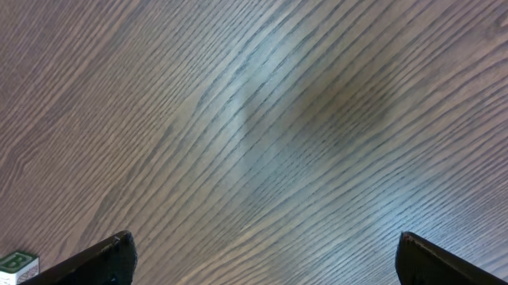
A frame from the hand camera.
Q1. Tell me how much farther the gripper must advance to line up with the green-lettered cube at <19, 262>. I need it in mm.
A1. 148 millimetres

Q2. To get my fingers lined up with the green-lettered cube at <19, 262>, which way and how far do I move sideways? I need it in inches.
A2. 10.9 inches left

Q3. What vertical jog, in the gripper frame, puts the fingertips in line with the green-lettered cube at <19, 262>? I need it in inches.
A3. 6.8 inches down

